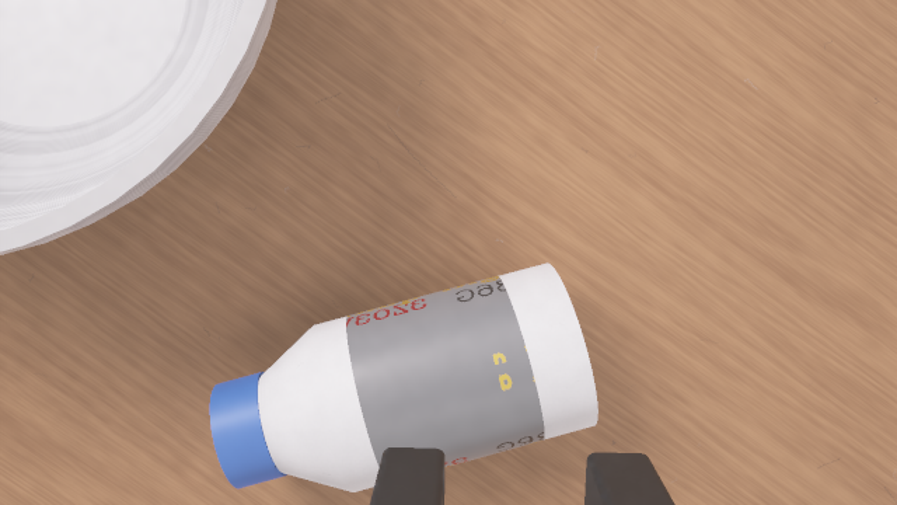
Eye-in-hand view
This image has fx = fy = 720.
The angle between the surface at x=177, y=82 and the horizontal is 45°.
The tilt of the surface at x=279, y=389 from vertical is 43°.
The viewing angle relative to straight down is 3°.
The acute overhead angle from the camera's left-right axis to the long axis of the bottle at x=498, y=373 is 15°.
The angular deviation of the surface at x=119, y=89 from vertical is 90°.
